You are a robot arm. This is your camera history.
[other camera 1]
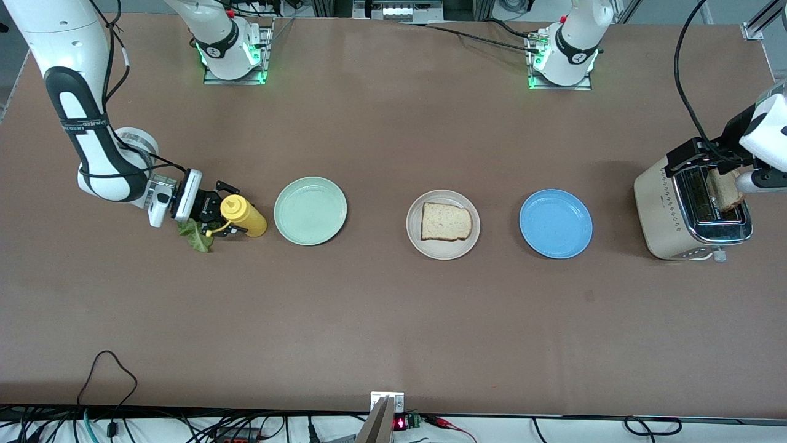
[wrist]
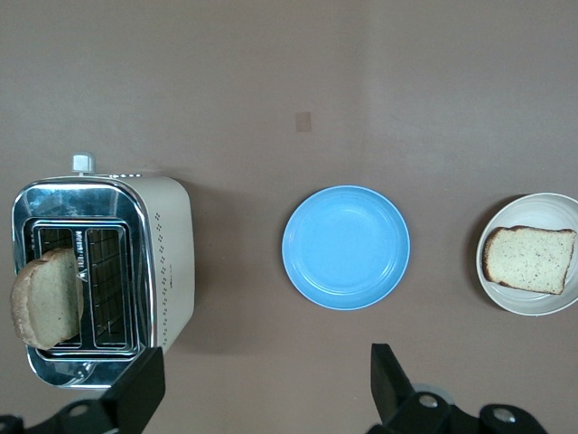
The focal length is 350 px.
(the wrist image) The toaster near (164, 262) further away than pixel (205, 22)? No
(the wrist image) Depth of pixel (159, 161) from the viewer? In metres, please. 0.546 m
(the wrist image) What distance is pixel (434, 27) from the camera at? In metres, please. 0.518 m
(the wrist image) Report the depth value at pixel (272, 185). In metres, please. 0.551 m
